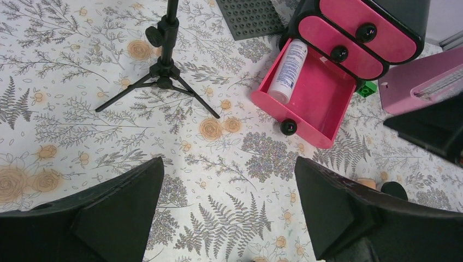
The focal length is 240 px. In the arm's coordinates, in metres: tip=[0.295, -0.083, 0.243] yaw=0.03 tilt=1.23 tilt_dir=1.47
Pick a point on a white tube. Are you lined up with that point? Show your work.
White tube: at (288, 70)
Going straight down, the gripper lands at: (180, 192)
Offset right in the image ≈ 0.170 m
Offset up in the image ≈ 0.215 m
Image right, in the arm's axes = (cos(yaw), sin(yaw)) = (cos(0.03), sin(0.03)) = (1.000, 0.030)
Image up, in the arm's axes = (-sin(yaw), cos(yaw)) = (-0.030, 1.000)
Move = offset right × image right + offset up × image up = 0.170 × (1.000, 0.030) + 0.215 × (-0.030, 1.000) = (0.164, 0.220) m
Goal = tip + move = (0.295, -0.083) + (0.164, 0.220) = (0.459, 0.137) m
Distance to move = √(0.164² + 0.220²) = 0.274 m
Lined up (within 0.02 m)? 0.274 ≥ 0.02, so no
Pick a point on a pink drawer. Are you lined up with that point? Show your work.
Pink drawer: at (317, 32)
Going straight down, the gripper lands at: (180, 192)
Offset right in the image ≈ 0.205 m
Offset up in the image ≈ 0.274 m
Image right, in the arm's axes = (cos(yaw), sin(yaw)) = (cos(0.03), sin(0.03)) = (1.000, 0.030)
Image up, in the arm's axes = (-sin(yaw), cos(yaw)) = (-0.030, 1.000)
Move = offset right × image right + offset up × image up = 0.205 × (1.000, 0.030) + 0.274 × (-0.030, 1.000) = (0.197, 0.280) m
Goal = tip + move = (0.295, -0.083) + (0.197, 0.280) = (0.492, 0.197) m
Distance to move = √(0.197² + 0.280²) = 0.342 m
Lined up (within 0.02 m)? 0.342 ≥ 0.02, so no
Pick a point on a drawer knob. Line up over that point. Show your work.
Drawer knob: at (367, 31)
Going straight down, the gripper lands at: (180, 192)
Offset right in the image ≈ 0.244 m
Offset up in the image ≈ 0.235 m
Image right, in the arm's axes = (cos(yaw), sin(yaw)) = (cos(0.03), sin(0.03)) = (1.000, 0.030)
Image up, in the arm's axes = (-sin(yaw), cos(yaw)) = (-0.030, 1.000)
Move = offset right × image right + offset up × image up = 0.244 × (1.000, 0.030) + 0.235 × (-0.030, 1.000) = (0.237, 0.242) m
Goal = tip + move = (0.295, -0.083) + (0.237, 0.242) = (0.532, 0.159) m
Distance to move = √(0.237² + 0.242²) = 0.339 m
Lined up already (within 0.02 m)? 0.339 ≥ 0.02, so no
